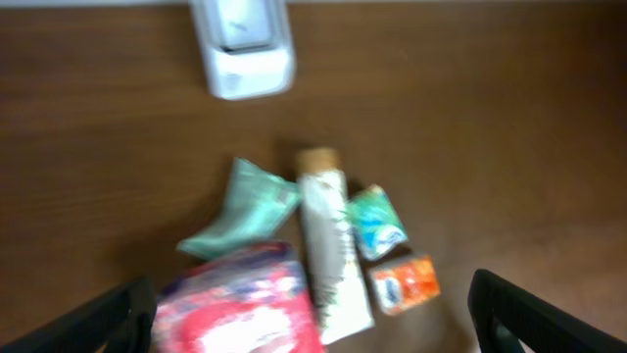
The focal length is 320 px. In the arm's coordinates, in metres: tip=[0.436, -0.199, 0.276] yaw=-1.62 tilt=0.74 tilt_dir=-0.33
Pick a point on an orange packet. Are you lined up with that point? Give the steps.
Orange packet: pixel (406, 284)
Spot straight below the gripper: (258, 269)
Error right in the picture ≈ 0.178 m
Error up in the picture ≈ -0.019 m
Picture right, in the arm's axes = (cos(yaw), sin(yaw)) = (cos(-1.62), sin(-1.62)) = (-0.049, -0.999)
Picture up, in the arm's axes = (-sin(yaw), cos(yaw)) = (0.999, -0.049)
Move = error right * picture right + error up * picture up = 0.178 * (-0.049, -0.999) + (-0.019) * (0.999, -0.049) = (-0.028, -0.177) m
New position = tip + move = (0.436, -0.199) + (-0.028, -0.177) = (0.408, -0.376) m
Length of the move = sqrt((-0.028)^2 + (-0.177)^2) = 0.179 m
Lined up (within 0.02 m)? 0.179 >= 0.02, so no
